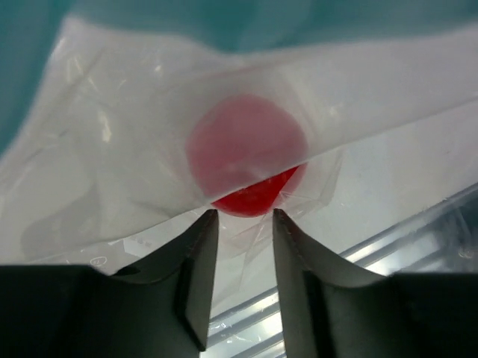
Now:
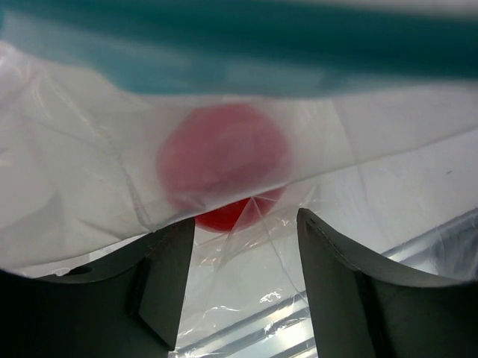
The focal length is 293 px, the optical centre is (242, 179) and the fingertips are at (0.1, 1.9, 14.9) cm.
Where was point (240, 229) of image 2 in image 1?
[269, 212]
